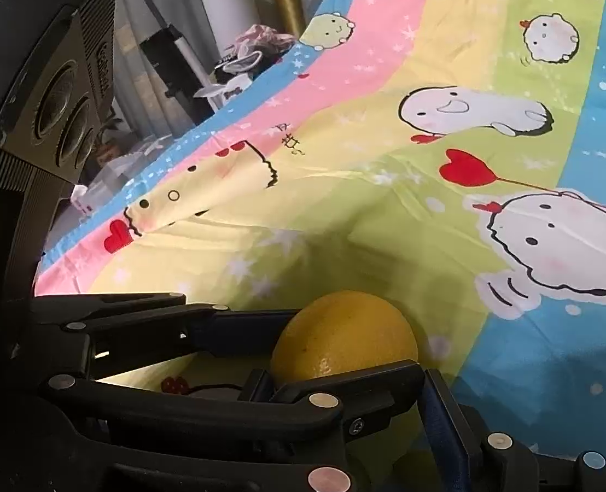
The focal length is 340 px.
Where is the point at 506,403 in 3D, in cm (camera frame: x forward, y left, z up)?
(10.5, -8.0, -6.1)

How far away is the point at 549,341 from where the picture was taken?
4.10 inches

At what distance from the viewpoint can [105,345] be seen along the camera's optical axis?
9.6 centimetres

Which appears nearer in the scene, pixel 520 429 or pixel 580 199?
pixel 520 429

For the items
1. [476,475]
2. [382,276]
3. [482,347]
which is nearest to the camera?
[476,475]

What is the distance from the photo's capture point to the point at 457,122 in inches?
11.32

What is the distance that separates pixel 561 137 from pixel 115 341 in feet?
1.171

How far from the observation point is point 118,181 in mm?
839

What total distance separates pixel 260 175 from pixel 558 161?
0.841ft

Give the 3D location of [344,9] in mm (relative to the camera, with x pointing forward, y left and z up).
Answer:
(456, -53, 395)

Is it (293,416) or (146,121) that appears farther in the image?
(146,121)

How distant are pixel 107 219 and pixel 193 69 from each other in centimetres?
114.2

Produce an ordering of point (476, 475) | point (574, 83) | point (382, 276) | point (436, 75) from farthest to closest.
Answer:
point (436, 75), point (574, 83), point (382, 276), point (476, 475)

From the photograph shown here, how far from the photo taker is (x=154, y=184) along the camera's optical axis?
1.123 ft

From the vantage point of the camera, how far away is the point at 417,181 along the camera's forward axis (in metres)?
0.202

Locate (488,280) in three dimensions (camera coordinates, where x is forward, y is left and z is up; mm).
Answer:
(131, -81, -14)

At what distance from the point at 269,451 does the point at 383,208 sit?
0.149 meters

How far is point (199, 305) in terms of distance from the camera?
0.436ft

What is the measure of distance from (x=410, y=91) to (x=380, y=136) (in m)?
0.124

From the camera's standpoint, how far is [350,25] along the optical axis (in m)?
0.455

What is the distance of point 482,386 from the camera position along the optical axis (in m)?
0.114

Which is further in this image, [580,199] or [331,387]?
[580,199]

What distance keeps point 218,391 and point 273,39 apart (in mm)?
735
